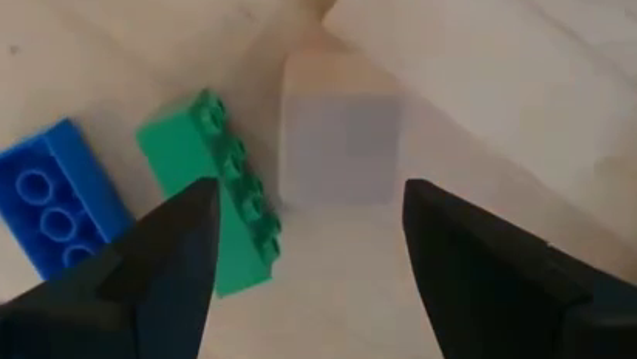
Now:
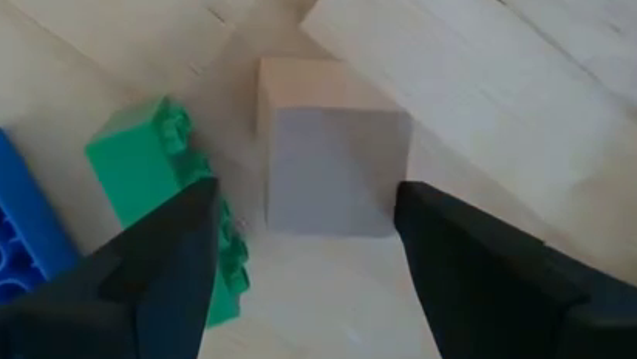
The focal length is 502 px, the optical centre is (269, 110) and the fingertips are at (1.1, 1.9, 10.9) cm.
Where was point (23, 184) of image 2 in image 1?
[88, 166]
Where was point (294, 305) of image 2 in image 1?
[321, 272]
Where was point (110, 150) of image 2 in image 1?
[156, 136]
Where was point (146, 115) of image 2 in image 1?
[185, 105]
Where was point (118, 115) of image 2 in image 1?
[164, 105]
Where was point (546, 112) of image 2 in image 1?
[560, 95]
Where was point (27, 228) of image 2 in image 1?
[91, 202]
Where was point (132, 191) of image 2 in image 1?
[174, 169]
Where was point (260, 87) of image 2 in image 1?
[283, 79]
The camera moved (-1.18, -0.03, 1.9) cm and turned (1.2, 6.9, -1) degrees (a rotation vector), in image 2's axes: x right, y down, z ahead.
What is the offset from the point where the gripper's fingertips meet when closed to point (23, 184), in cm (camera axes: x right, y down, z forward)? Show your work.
Match in image 1: (88, 166)
Lens distortion: small
Without the rotation = (88, 166) rotated by (-1.2, -6.9, 1) degrees = (15, 176)
Disparity in x = 15 - 23 = -8 px, too small to triangulate
Estimated depth: about 15.3 cm
Right of the camera = (x - centre x) * depth / focal length = (23 - 269) * 15.3 / 502 = -7.5 cm
Down from the camera = (y - centre y) * depth / focal length = (184 - 110) * 15.3 / 502 = 2.3 cm
Offset = (right, down, depth) - fingertips = (-7.5, 2.3, 15.3) - (1.1, 1.9, 10.9) = (-8.6, 0.4, 4.4) cm
Would closing now pinch that exact spot? no
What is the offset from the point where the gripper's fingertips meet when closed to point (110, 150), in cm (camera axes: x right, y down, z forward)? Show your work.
Match in image 1: (156, 136)
Lens distortion: small
Without the rotation = (156, 136) rotated by (-1.2, -6.9, 1) degrees = (90, 145)
Disparity in x = 90 - 110 = -20 px
Pixels from centre = 90 - 269 = -179 px
Depth = (focal length * move right - pixels from centre * move ahead) / disparity = (502 * (-1.18) - (-179) * 1.9) / (-20) = (-592.36 - (-340.1)) / (-20) = -252.26 / (-20) = 12.6 cm
Right of the camera = (x - centre x) * depth / focal length = (110 - 269) * 12.6 / 502 = -4.0 cm
Down from the camera = (y - centre y) * depth / focal length = (150 - 110) * 12.6 / 502 = 1.0 cm
Offset = (right, down, depth) - fingertips = (-4.0, 1.0, 12.6) - (1.1, 1.9, 10.9) = (-5.1, -0.9, 1.7) cm
Would closing now pinch that exact spot? no
